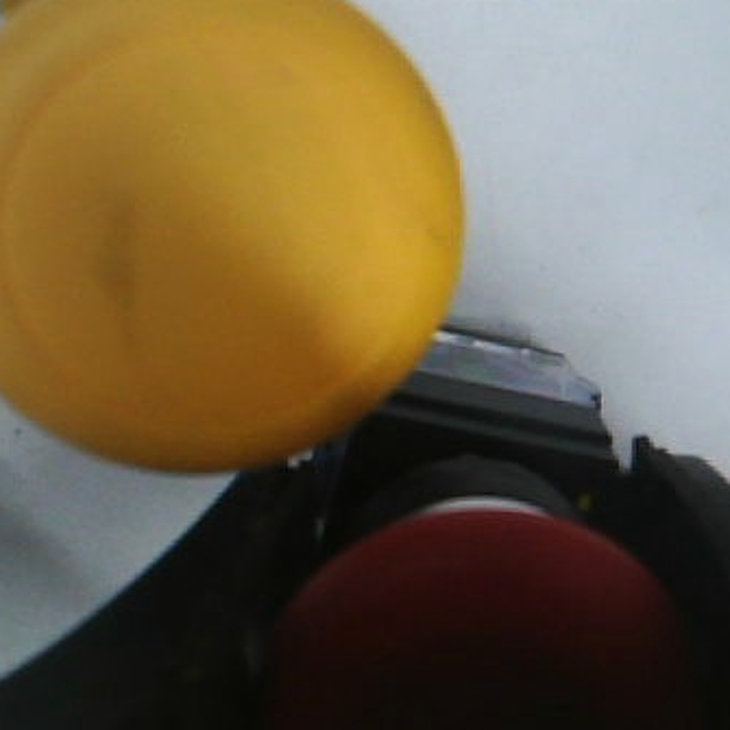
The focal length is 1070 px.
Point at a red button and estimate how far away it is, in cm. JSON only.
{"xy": [480, 683], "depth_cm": 8.9}
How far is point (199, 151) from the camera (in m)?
0.074
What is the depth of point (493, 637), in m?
0.089
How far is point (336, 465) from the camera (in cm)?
12.7
